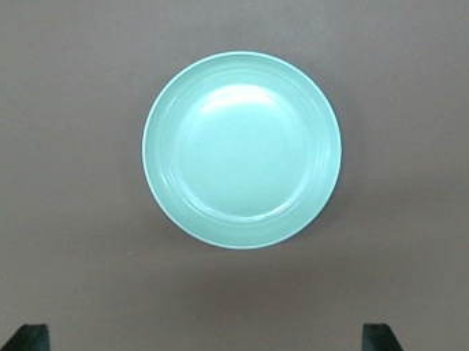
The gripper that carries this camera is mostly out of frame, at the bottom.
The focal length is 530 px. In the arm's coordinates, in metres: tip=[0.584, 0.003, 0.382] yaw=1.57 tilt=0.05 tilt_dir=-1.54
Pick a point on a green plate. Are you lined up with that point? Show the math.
Green plate: at (241, 139)
Where the gripper would land: (249, 162)
Error right in the image ≈ -0.008 m
Error up in the image ≈ 0.023 m
Image right, in the arm's axes = (cos(yaw), sin(yaw)) = (cos(1.57), sin(1.57)) = (0.001, 1.000)
Image up, in the arm's axes = (-sin(yaw), cos(yaw)) = (-1.000, 0.001)
Move = error right × image right + error up × image up = -0.008 × (0.001, 1.000) + 0.023 × (-1.000, 0.001) = (-0.023, -0.008) m
Goal = tip + move = (0.584, 0.003) + (-0.023, -0.008) = (0.561, -0.005) m
Length of the move = √((-0.023)² + (-0.008)²) = 0.024 m
Lined up (within 0.02 m)? 0.024 ≥ 0.02, so no
